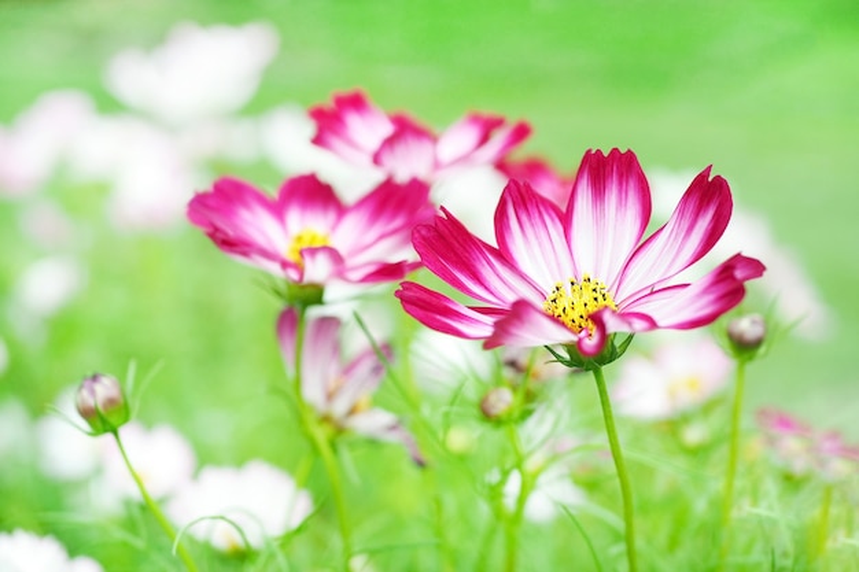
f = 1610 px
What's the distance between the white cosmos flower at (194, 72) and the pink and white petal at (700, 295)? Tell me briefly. Roughly 40.9 cm.
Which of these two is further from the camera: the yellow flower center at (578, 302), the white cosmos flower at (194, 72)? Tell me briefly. Looks like the white cosmos flower.
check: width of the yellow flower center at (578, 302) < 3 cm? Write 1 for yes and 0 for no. 1
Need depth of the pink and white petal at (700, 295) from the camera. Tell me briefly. It's 30.7 cm away.
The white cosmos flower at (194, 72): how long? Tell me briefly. It's about 7.1 cm long.
